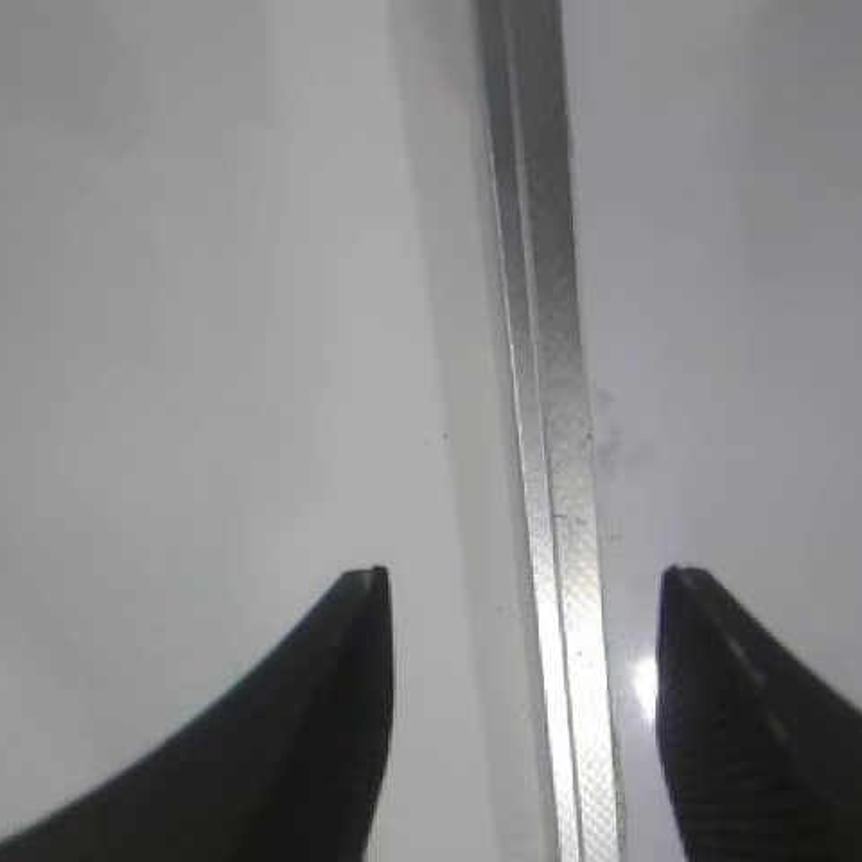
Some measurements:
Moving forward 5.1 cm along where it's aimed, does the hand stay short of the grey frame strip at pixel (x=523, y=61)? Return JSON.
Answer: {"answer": true}
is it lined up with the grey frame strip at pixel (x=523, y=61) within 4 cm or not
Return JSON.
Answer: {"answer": false}
